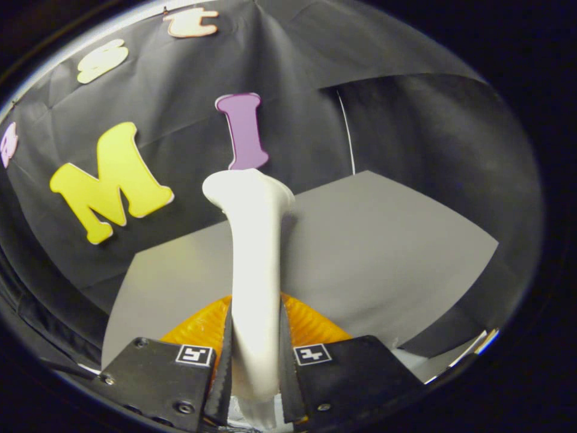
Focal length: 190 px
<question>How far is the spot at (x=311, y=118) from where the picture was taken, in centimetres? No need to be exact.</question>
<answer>54 centimetres</answer>
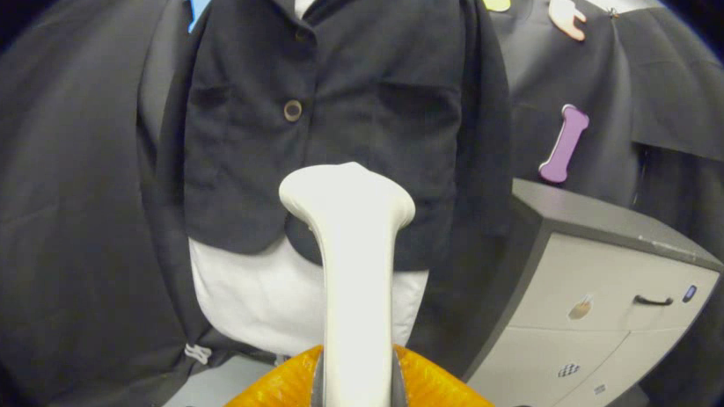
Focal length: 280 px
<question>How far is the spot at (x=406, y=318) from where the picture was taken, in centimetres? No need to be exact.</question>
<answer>32 centimetres</answer>
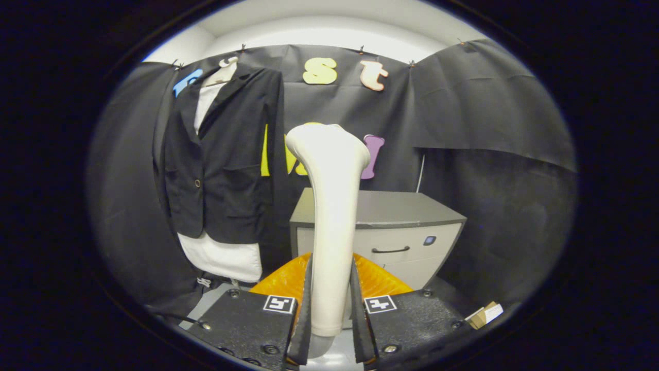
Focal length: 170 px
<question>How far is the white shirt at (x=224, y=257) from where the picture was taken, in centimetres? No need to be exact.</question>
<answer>38 centimetres</answer>
